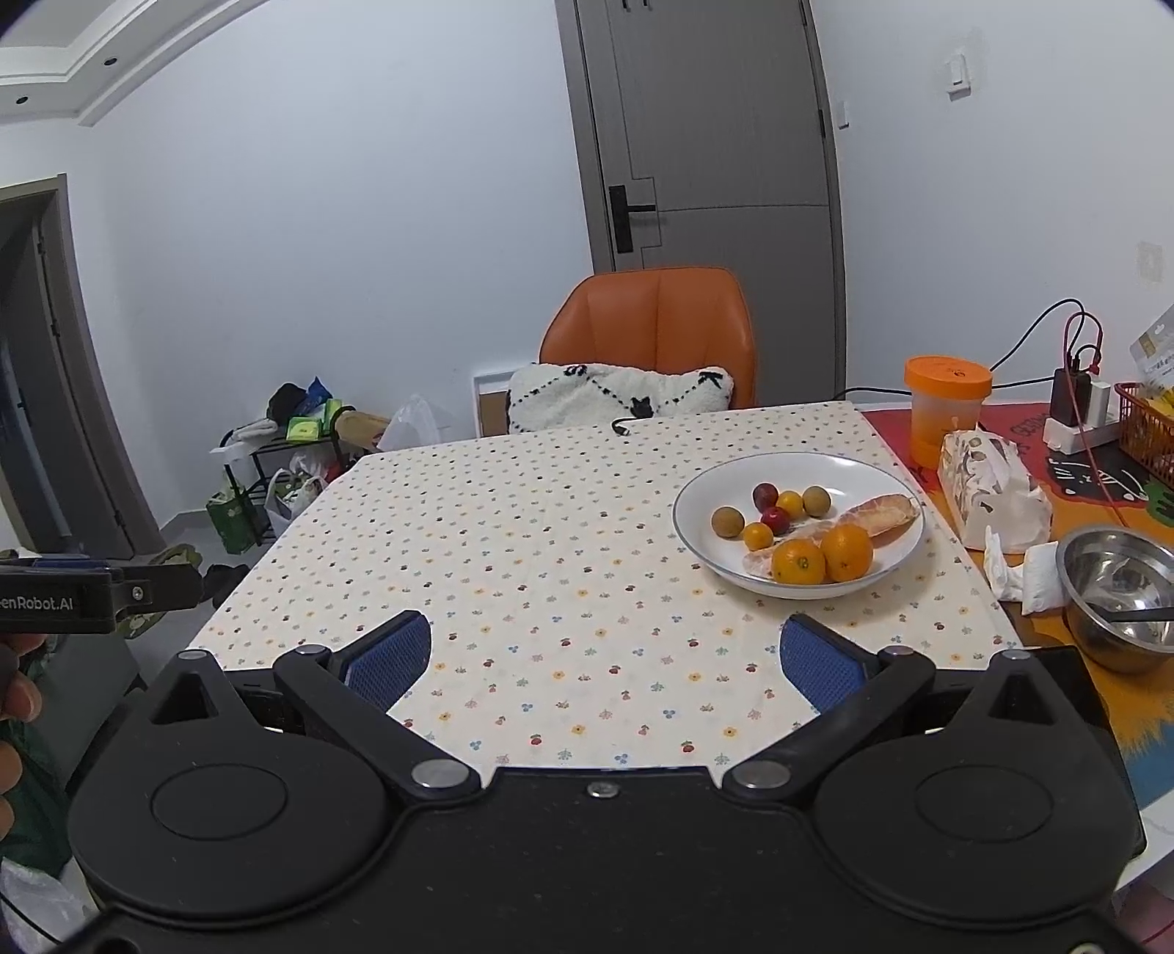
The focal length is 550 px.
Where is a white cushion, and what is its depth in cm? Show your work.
Position in the image: (617, 397)
Edges: (507, 400), (733, 380)
Size in pixels = √((733 − 507)² + (400 − 380)²) = 227 px
Actual size ≈ 44.2 cm
Depth = focal length × actual size ÷ size in pixels = 550 × 44.2 ÷ 227 = 107.1 cm
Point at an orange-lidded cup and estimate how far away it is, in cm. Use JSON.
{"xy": [945, 408], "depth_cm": 45.7}
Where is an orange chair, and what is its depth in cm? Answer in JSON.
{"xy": [654, 331], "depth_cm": 108.8}
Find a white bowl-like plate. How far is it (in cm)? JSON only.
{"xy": [866, 470], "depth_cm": 43.6}
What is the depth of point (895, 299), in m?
1.31
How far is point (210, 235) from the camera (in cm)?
159.7
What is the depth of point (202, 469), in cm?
206.4
